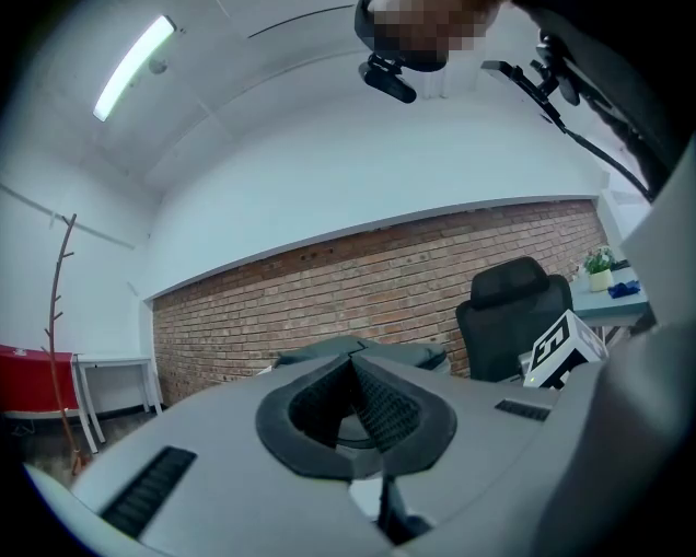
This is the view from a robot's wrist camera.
I need to know: is pixel (289, 142) over 220 cm from the camera?
A) Yes
B) No
-> B) No
Work out how far pixel (281, 240) is from pixel (256, 220).
A) 46.7 cm
B) 29.9 cm
-> B) 29.9 cm
Determine whether pixel (363, 130) is positioned at a distance of less than 230 cm from the camera.
A) No
B) Yes
-> B) Yes
Checking: how far is pixel (209, 383) from my camera right now?
A) 102.8 cm
B) 153.1 cm
-> A) 102.8 cm
What is the depth value of pixel (281, 240)?
A) 176.8 cm
B) 97.5 cm
-> B) 97.5 cm
Measure how far pixel (363, 130) and pixel (488, 197) are from each other.
A) 105.0 cm
B) 59.0 cm
C) 187.0 cm
D) 332.9 cm
-> A) 105.0 cm
Need depth of pixel (488, 197) from the camera.
A) 48.0 cm
B) 79.7 cm
C) 132.2 cm
-> B) 79.7 cm
